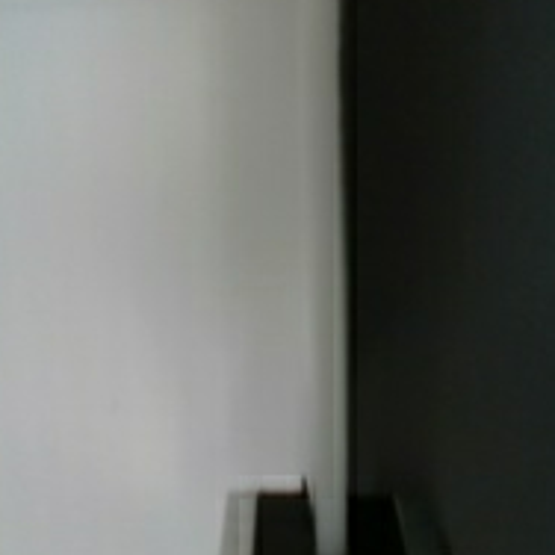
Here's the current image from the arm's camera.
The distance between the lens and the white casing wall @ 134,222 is 144 millimeters.
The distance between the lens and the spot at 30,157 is 142 millimeters.
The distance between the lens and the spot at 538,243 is 184 millimeters.
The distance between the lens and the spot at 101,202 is 143 millimeters.
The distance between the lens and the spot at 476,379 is 192 millimeters.
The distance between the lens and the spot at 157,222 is 144 millimeters.
